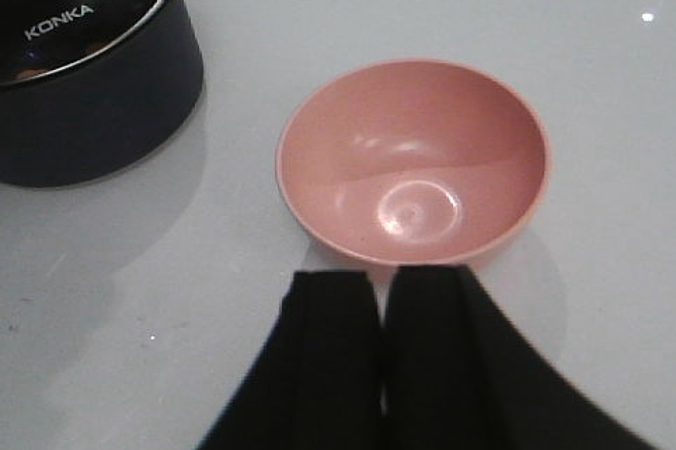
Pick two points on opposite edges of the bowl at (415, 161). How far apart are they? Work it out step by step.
Physical span: about 13.9 cm
Edge pixels: (276, 162), (550, 162)
Span in pixels = 550 - 276 = 274 px
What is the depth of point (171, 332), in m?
0.355
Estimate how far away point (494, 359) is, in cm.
8.2
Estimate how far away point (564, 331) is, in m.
0.337
